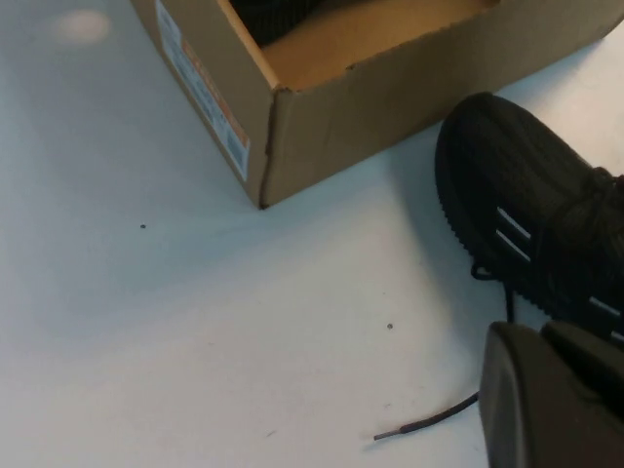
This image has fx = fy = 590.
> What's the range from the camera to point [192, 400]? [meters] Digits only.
0.332
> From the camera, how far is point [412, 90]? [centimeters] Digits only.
32.8
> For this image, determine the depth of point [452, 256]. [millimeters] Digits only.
384
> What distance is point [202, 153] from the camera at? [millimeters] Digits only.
388
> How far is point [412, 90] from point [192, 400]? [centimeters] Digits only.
21.1
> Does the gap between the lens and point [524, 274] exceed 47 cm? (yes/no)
no
